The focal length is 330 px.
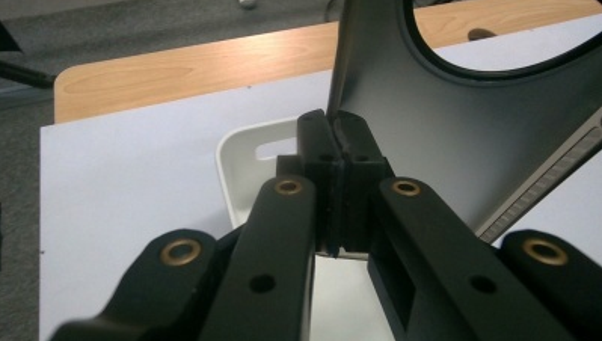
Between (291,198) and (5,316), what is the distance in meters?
1.119

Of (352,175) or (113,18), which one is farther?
(113,18)

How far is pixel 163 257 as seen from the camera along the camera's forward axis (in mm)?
62

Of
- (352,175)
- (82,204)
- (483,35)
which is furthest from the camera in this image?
(483,35)

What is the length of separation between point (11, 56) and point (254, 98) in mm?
1348

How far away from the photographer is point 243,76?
0.391 metres

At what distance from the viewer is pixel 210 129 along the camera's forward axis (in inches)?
12.87

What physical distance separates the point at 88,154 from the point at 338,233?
0.295 metres

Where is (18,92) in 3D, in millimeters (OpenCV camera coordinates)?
(-955, -264, 1114)

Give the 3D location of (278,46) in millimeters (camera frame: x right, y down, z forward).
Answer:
(-29, -160, 419)

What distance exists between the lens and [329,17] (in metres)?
1.452

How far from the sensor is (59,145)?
304 millimetres

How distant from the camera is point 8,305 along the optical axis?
846 mm

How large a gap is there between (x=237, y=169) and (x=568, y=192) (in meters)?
0.329

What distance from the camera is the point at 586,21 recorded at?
0.466 meters

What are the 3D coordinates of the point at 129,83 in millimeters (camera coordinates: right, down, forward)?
(-196, -99, 374)

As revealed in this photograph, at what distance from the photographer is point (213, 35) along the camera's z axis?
1337mm

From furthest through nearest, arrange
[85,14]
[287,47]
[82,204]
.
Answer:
[85,14] > [287,47] > [82,204]

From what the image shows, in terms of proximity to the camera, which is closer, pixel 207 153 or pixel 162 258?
pixel 162 258

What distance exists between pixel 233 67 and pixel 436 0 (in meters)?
1.300

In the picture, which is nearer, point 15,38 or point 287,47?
point 287,47

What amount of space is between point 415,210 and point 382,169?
0.059 ft

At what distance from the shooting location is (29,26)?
1.272 meters
